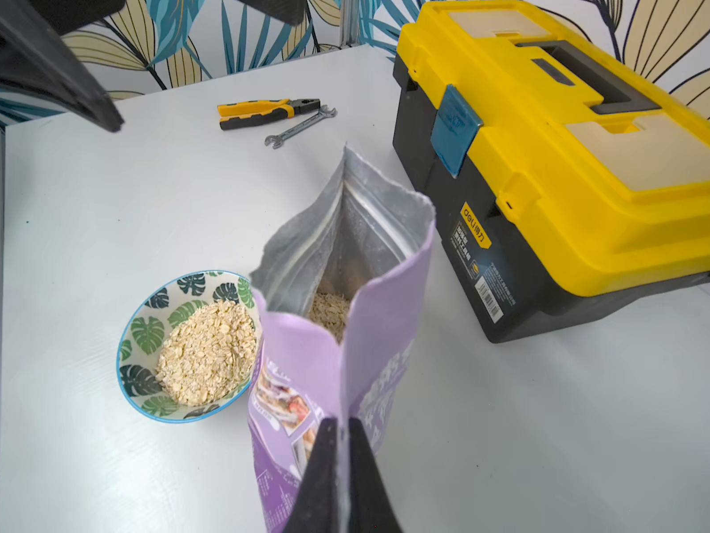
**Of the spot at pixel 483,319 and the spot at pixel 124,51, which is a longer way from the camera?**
spot at pixel 124,51

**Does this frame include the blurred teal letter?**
no

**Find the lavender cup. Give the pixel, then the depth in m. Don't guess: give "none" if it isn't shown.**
none

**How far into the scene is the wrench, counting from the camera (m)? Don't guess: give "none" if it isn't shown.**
0.498

